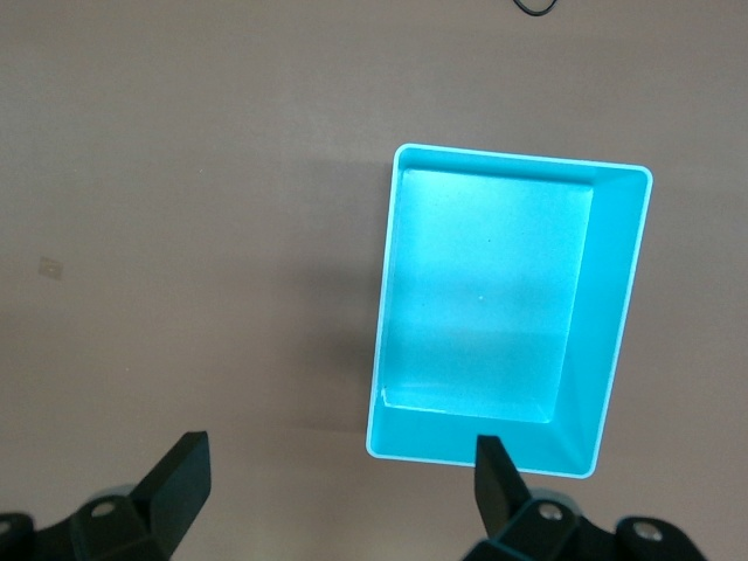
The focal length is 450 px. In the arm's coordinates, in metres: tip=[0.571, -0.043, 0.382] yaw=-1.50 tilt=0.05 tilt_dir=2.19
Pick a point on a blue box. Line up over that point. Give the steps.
Blue box: pixel (512, 250)
Where the gripper would land: (379, 286)
Gap right in the picture ~ 0.157 m
Gap up in the picture ~ 0.041 m
Picture right, in the arm's axes = (cos(yaw), sin(yaw)) = (cos(-1.50), sin(-1.50)) = (0.071, -0.997)
Picture up, in the arm's axes = (-sin(yaw), cos(yaw)) = (0.997, 0.071)
Move = gap right * picture right + gap up * picture up = 0.157 * (0.071, -0.997) + 0.041 * (0.997, 0.071) = (0.052, -0.154) m
Goal = tip + move = (0.571, -0.043) + (0.052, -0.154) = (0.623, -0.197) m
Distance to move = sqrt(0.052**2 + (-0.154)**2) = 0.163 m
Lined up before the move (within 0.02 m)? 0.163 >= 0.02, so no
